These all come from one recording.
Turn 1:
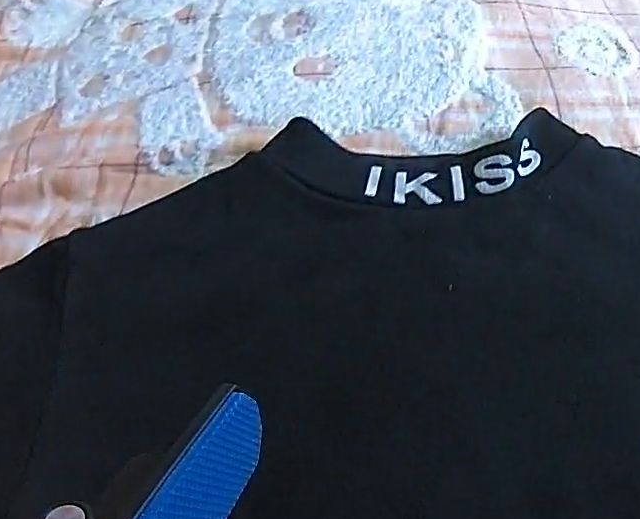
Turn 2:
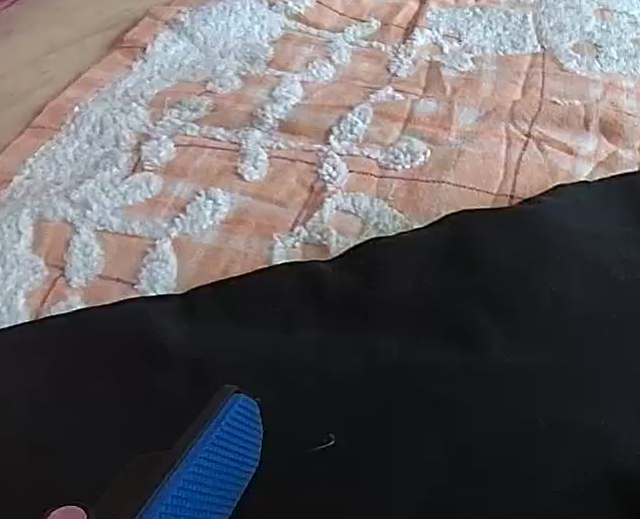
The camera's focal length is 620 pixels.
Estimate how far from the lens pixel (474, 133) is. The depth is 268 millimeters.
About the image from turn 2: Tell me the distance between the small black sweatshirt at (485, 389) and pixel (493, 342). Roughly 17 millimeters.
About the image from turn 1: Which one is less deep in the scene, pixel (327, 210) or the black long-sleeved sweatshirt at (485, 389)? The black long-sleeved sweatshirt at (485, 389), by the look of it.
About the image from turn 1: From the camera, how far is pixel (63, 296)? Somewhere near 263 millimeters.
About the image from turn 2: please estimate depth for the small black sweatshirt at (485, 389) Roughly 177 millimeters from the viewpoint.
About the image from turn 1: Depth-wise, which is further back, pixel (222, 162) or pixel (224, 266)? Pixel (222, 162) lies farther out.
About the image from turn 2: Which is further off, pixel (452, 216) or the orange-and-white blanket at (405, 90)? The orange-and-white blanket at (405, 90) is deeper.
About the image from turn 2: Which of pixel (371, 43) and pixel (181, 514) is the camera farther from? Pixel (371, 43) is the more distant one.
